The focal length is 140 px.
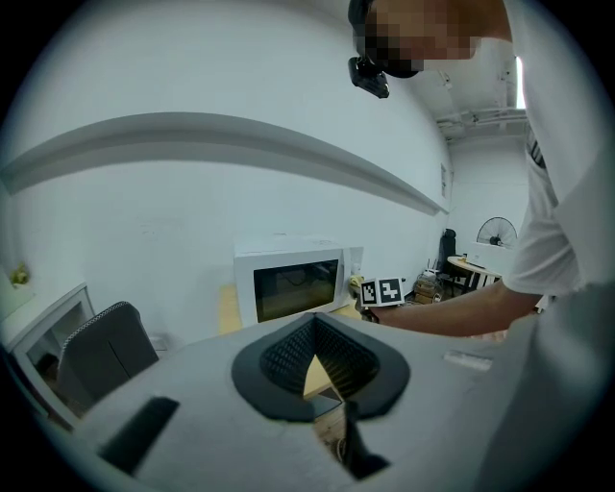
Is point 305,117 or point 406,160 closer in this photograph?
point 305,117

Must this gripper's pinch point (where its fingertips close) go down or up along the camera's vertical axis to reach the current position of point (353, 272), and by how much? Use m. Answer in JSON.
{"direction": "down", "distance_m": 0.049}

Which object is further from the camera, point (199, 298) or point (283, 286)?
point (199, 298)

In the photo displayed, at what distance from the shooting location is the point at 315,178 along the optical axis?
0.836 metres

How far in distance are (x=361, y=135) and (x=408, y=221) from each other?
4.041 feet

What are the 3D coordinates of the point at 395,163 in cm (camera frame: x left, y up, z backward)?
(-67.5, 64.0, -97.4)

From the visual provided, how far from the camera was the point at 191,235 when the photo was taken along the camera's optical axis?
22.09 inches

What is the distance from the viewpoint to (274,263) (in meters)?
0.356

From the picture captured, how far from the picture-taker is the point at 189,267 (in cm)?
57.3

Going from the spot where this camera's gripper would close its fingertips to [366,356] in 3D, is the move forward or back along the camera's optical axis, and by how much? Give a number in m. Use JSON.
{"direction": "back", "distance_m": 0.050}

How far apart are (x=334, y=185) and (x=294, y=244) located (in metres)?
0.628

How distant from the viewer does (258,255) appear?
334mm

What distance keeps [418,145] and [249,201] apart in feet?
5.856

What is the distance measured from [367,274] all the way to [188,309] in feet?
4.372

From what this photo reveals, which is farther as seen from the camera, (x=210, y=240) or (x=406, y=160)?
(x=406, y=160)

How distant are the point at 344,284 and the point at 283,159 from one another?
702 mm

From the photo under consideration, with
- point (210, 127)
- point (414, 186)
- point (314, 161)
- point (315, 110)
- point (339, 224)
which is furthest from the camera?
point (414, 186)

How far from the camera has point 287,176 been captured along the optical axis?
75.0 centimetres

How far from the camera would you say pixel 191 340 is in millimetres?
597

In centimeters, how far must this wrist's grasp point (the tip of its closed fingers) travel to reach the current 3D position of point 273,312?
33.1

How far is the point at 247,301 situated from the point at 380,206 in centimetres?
125.6

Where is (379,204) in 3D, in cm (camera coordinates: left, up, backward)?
(-60.2, 35.1, -118.5)

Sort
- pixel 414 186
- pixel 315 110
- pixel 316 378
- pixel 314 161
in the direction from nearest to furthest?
pixel 316 378 < pixel 315 110 < pixel 314 161 < pixel 414 186

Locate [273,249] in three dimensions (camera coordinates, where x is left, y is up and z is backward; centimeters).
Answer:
(10.2, -1.5, -39.1)

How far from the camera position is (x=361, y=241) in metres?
1.138

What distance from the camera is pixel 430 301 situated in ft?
5.442

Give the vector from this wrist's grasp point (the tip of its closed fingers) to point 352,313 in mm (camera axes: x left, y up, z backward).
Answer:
(-152, -216, -405)
